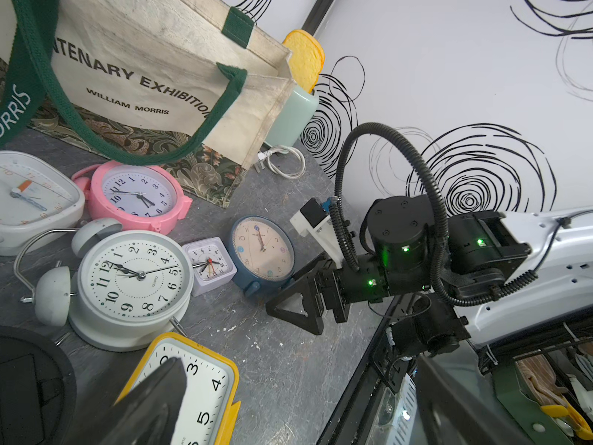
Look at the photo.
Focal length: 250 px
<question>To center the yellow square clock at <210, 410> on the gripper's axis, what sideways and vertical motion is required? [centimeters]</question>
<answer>left: 9.0 cm, down: 17.7 cm</answer>
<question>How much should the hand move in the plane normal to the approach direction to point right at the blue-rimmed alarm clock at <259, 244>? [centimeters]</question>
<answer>left: 6.7 cm, down: 12.4 cm</answer>
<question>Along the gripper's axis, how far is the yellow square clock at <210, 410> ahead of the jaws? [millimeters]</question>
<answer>about 81 mm</answer>
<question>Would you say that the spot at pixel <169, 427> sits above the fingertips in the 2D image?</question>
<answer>no</answer>
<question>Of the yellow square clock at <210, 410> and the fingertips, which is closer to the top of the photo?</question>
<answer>the fingertips</answer>
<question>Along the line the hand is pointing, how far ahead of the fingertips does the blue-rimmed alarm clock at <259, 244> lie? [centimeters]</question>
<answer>about 29.0 cm</answer>
